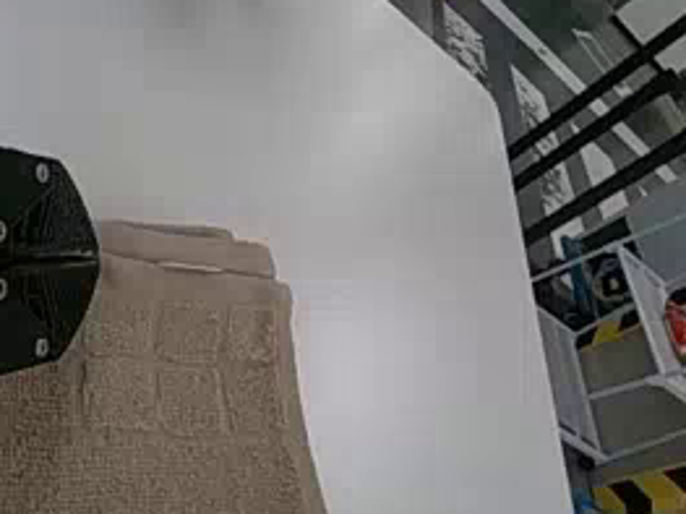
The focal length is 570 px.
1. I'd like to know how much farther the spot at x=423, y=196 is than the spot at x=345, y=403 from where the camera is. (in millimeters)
197
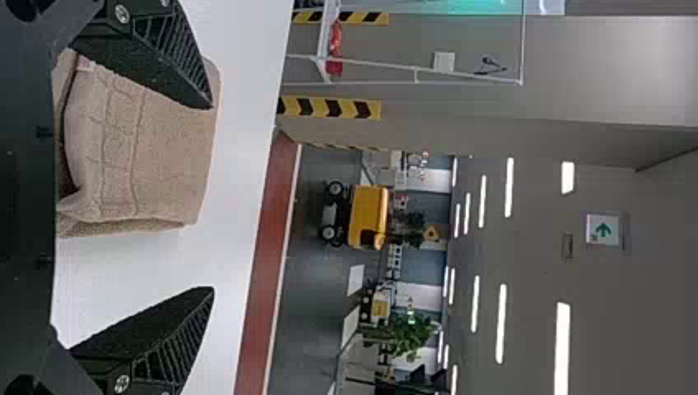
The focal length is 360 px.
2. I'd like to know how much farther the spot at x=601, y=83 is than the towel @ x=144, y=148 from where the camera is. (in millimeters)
1755
